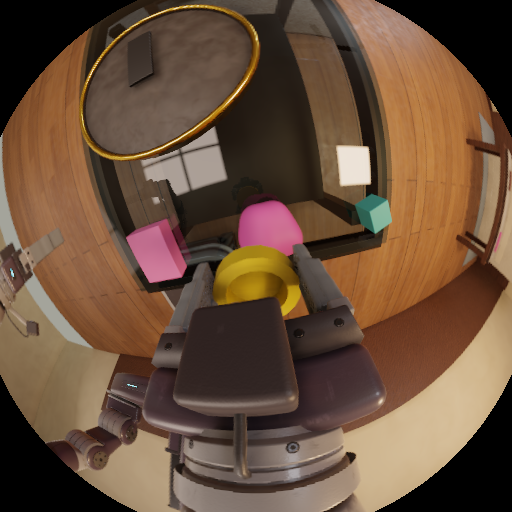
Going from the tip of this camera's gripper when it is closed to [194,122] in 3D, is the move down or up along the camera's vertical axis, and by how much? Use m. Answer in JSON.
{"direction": "up", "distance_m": 0.260}

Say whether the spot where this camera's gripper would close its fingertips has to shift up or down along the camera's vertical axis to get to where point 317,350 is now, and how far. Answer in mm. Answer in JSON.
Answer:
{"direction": "down", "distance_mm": 26}

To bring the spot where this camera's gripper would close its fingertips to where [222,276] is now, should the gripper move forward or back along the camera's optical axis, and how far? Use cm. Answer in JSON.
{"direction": "back", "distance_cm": 2.3}

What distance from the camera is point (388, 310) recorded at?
134.1 cm

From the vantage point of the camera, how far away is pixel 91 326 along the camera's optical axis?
1.304 metres

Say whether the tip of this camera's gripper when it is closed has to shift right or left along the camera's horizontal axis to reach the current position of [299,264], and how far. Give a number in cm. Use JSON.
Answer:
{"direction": "right", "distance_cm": 3.6}

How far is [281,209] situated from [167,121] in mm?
287

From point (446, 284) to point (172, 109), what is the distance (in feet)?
10.785

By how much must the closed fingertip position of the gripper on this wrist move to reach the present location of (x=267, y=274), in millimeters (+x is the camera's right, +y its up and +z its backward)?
(15, -8, -6)

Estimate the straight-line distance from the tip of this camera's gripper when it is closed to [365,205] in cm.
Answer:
31.6

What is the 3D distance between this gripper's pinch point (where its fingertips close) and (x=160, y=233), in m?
0.247

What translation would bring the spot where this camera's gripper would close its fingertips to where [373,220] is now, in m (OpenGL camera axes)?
(0.256, 0.086, -0.142)

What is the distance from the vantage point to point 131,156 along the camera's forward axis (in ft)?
0.772

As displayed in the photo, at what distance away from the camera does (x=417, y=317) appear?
4.075ft

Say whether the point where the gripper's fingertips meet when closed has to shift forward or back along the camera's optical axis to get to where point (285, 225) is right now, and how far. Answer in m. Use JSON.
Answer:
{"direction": "forward", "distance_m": 0.122}

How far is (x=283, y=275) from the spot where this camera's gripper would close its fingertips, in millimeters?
34

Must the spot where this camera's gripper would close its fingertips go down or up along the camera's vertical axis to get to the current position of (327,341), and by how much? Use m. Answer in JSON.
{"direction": "down", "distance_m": 0.024}

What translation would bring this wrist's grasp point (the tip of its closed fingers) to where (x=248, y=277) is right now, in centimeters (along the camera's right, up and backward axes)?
(-0.4, -1.1, -0.6)

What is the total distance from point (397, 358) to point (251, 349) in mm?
1915

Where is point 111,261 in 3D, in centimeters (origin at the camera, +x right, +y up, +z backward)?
(-99.7, -3.8, -87.5)
